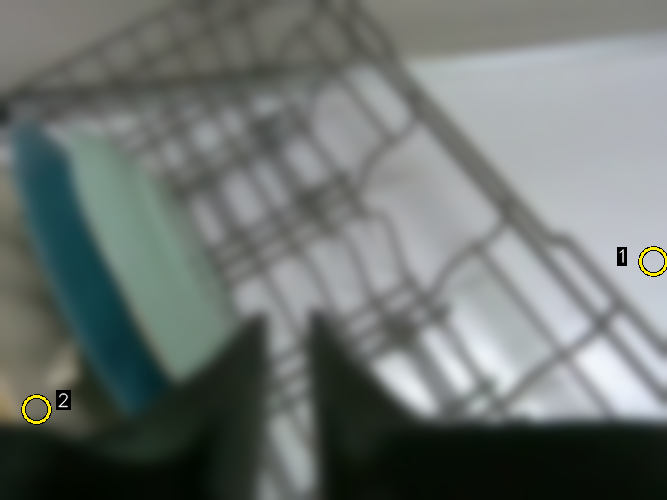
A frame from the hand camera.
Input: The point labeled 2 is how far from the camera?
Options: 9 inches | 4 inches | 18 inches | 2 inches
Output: 9 inches
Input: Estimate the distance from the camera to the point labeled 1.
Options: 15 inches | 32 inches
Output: 15 inches
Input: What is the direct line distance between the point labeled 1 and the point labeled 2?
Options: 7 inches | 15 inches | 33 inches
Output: 15 inches
